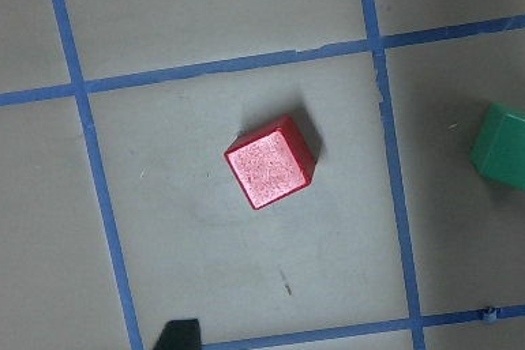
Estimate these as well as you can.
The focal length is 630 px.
A guess about which side of the red block @ [272, 161] the green cube @ [517, 149] is on turned out correct. Which side was guessed, right or left?
right

If this picture were projected onto a translucent screen, which side would the green cube @ [517, 149] be on for someone watching from behind it: right or left?
left

